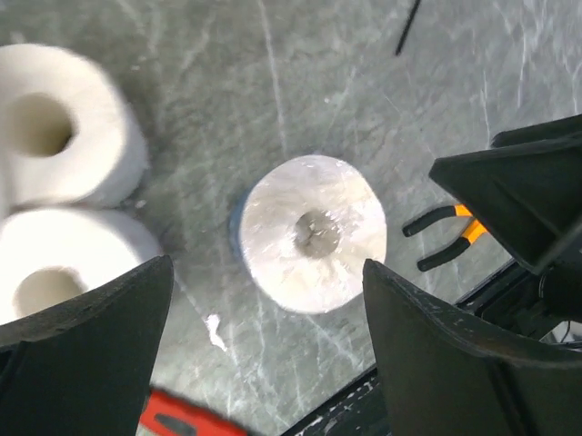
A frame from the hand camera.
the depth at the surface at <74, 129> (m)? 0.249 m.
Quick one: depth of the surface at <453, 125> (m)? 0.422 m.
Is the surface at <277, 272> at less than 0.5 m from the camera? Yes.
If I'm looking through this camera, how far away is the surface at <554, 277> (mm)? 418 mm.
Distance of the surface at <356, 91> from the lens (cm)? 39.7 cm.
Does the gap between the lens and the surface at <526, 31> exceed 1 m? No.
